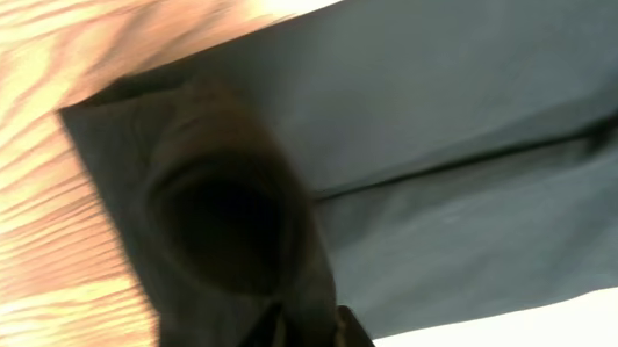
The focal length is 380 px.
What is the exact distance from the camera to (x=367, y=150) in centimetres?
19.3

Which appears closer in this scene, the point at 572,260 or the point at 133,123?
the point at 133,123

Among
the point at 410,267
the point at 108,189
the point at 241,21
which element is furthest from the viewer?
the point at 410,267

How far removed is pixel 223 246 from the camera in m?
0.188

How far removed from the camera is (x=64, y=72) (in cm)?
17.3

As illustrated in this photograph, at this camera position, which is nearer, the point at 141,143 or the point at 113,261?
the point at 141,143

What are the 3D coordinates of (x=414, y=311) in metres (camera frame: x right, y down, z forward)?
(0.065, 0.085, 0.228)

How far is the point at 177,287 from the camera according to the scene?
19.8 cm

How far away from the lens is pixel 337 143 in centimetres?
19.1

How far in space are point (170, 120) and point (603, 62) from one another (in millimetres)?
212

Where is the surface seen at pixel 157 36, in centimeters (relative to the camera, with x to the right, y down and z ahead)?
(-6.7, -6.1, 17.0)

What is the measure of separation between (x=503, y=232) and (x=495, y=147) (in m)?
0.050

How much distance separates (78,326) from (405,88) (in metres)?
0.231

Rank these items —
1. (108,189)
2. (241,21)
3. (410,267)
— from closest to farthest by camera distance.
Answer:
(241,21)
(108,189)
(410,267)

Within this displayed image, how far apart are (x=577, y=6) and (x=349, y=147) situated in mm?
124

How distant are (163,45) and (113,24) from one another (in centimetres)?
2.2

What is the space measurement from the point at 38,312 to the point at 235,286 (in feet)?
0.418

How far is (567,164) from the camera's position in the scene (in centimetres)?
19.6

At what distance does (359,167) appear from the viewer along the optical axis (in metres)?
0.196

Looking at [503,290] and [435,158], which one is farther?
[503,290]

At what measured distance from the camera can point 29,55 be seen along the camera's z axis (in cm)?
16.9

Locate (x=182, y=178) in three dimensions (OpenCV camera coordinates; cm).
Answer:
(-6.1, 0.2, 18.4)

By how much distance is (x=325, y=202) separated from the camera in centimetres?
20.1
